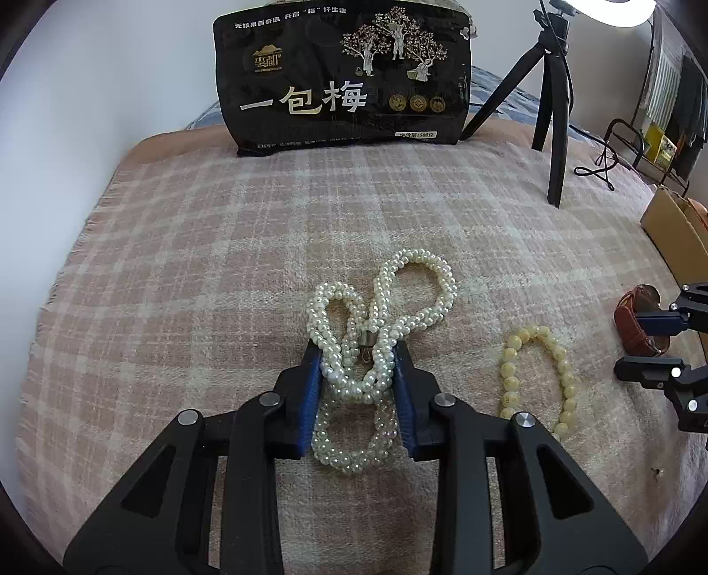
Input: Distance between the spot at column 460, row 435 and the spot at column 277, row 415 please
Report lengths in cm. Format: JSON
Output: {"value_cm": 5.3}
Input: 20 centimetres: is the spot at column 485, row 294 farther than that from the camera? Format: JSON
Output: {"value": false}
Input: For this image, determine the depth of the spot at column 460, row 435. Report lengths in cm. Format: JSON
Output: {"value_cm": 6.1}
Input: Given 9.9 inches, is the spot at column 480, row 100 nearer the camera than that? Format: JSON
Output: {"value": false}
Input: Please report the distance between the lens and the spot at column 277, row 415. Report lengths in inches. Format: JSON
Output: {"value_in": 2.8}
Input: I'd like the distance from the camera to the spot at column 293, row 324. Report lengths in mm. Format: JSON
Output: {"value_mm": 123}
